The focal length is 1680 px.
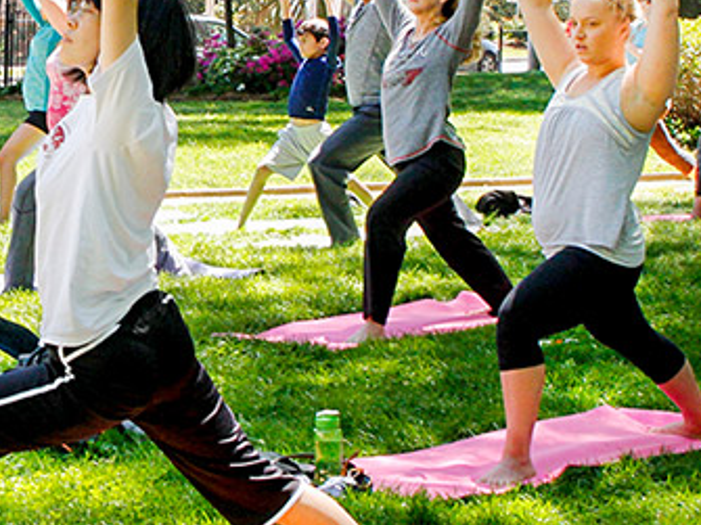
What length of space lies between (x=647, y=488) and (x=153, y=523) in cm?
165

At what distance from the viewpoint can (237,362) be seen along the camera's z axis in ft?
25.4

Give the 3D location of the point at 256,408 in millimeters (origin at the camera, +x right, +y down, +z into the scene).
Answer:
(-381, 595, 6876)

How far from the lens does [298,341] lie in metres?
8.24

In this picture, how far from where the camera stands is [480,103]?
25199 millimetres

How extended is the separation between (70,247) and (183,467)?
0.70 meters

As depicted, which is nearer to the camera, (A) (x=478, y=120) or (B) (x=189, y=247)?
(B) (x=189, y=247)

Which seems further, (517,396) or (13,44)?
(13,44)

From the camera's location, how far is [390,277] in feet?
27.1

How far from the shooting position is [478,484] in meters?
5.76

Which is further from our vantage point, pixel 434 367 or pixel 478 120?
pixel 478 120

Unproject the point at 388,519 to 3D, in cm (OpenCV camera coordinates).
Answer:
(11, 80, 536)

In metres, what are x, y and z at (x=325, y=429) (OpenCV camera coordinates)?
(-0.09, 0.58, 5.90)

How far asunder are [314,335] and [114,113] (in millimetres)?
4748

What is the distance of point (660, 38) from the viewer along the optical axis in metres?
5.38

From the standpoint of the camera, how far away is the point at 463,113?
2348 centimetres

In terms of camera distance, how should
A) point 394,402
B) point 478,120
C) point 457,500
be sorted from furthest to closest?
point 478,120 → point 394,402 → point 457,500

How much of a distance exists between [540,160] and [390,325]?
9.45 ft

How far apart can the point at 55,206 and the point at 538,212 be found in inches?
96.4

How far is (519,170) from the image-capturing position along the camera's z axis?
1686 cm

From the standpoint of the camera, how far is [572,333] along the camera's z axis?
8643mm

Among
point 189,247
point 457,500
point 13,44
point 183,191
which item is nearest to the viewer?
point 457,500

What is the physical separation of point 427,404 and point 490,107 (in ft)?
58.7
